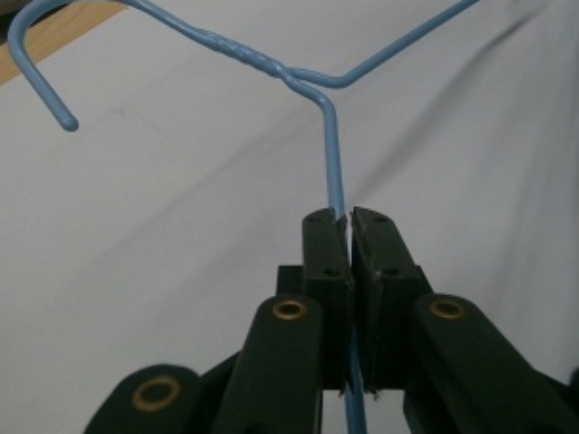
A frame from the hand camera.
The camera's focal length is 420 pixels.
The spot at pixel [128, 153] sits 9.4 in from the camera.
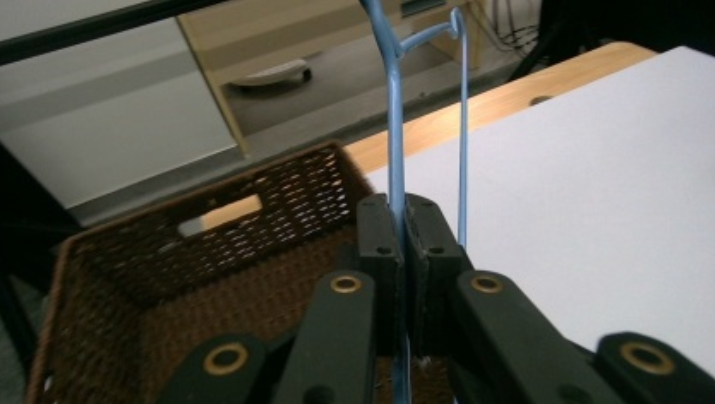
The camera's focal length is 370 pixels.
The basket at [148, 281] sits 14.8 in from the camera.
